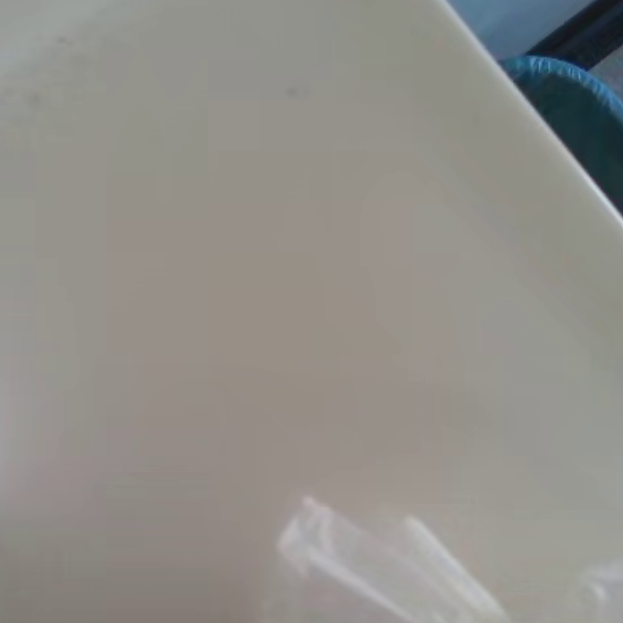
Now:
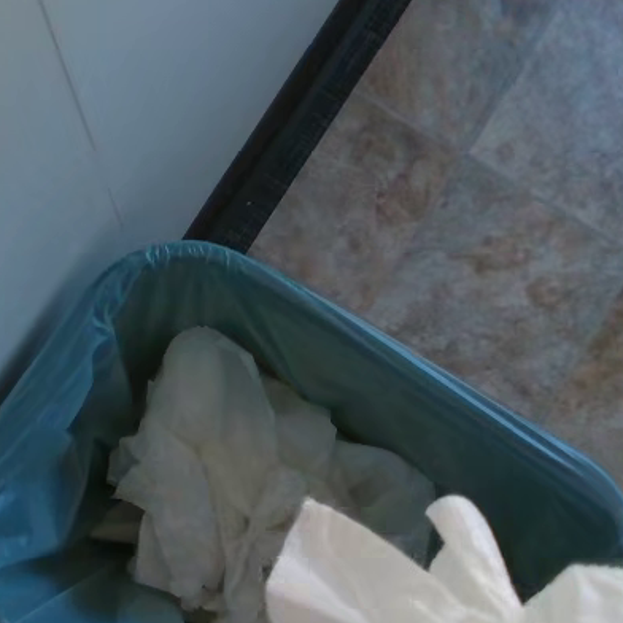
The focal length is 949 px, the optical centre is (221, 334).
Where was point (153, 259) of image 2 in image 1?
[534, 68]
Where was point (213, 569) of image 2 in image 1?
hidden
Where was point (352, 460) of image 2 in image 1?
hidden
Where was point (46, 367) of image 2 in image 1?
hidden
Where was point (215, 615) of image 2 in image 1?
hidden
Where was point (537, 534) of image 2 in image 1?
out of view
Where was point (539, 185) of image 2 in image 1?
out of view
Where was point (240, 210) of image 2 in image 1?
hidden
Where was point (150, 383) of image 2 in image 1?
hidden
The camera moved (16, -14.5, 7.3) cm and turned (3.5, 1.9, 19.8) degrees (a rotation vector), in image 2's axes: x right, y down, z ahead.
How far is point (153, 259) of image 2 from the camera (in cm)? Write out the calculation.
In image 1: (534, 68)
Lens distortion: small
With the camera's turn undone = (534, 68) rotated by (-3.5, -1.9, -19.8) degrees = (399, 48)
Disparity in x = 399 - 153 = 246 px
Pixels from centre = 399 - 221 = 178 px
Depth = (focal length * move right - pixels from centre * move ahead) / disparity = (949 * 16 - 178 * 7.3) / 246 = (15184 - 1299.4) / 246 = 13884.6 / 246 = 56.4 cm
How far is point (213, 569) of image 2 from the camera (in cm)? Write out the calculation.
In image 1: hidden, so can't triangulate
Estimated depth: about 70.8 cm
